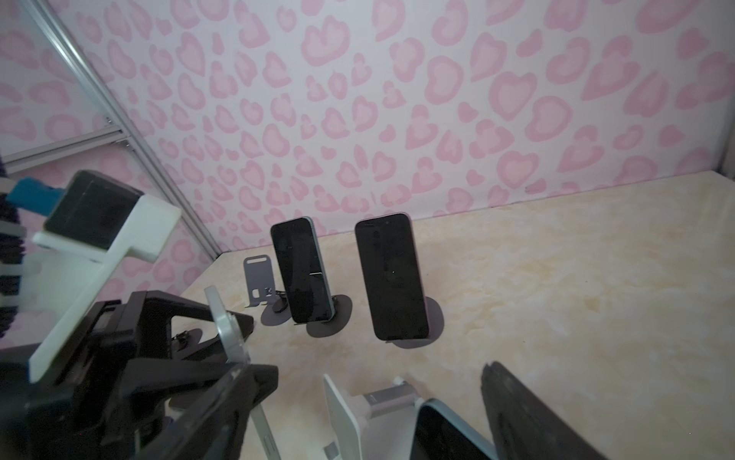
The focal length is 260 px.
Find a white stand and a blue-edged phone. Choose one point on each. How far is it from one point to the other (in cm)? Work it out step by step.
White stand: at (379, 439), depth ≈ 27.0 cm
Blue-edged phone: at (292, 234), depth ≈ 37.2 cm
Difference across the image ≈ 23.4 cm
Depth difference = 37.2 − 27.0 = 10.2 cm
Distance = √(difference across the image² + depth difference²) = √(23.4² + 10.2²) = 25.5 cm
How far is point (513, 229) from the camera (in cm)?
45.3
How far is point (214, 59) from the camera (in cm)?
55.2
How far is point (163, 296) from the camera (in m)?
0.192
